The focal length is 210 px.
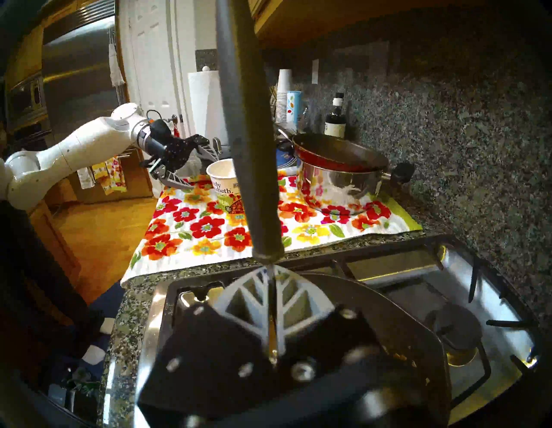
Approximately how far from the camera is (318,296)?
3.32 inches

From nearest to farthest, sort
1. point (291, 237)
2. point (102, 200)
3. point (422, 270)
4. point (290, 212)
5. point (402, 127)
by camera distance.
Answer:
point (422, 270) → point (291, 237) → point (290, 212) → point (402, 127) → point (102, 200)

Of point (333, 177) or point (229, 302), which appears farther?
point (333, 177)

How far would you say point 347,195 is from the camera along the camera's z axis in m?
0.406

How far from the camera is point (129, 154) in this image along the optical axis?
202.0 centimetres

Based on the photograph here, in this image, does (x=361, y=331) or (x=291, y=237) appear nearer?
(x=361, y=331)

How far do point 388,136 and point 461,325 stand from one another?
50.8 cm

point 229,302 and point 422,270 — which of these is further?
point 422,270

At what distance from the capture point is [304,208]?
0.467m

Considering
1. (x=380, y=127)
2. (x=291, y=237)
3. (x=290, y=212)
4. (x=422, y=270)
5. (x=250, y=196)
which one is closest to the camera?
(x=250, y=196)

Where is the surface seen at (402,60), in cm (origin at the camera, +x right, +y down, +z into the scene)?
(32.7, -38.1, 44.8)

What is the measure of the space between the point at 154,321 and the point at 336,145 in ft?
1.731

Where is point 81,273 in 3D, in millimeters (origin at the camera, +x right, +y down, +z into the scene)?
(-1479, 477, 1379)

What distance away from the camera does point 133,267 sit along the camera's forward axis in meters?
0.319

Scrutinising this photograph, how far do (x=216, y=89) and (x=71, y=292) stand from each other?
1246 mm

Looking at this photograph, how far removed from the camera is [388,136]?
562 millimetres

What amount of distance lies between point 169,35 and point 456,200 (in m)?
1.776

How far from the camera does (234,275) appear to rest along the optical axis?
0.896 ft

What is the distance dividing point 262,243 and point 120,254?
195.6 centimetres

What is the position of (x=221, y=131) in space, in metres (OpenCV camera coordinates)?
(-0.203, -0.320, 0.813)

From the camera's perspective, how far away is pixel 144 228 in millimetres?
1859

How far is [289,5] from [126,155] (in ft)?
7.201

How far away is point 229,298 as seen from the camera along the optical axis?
8.3 centimetres
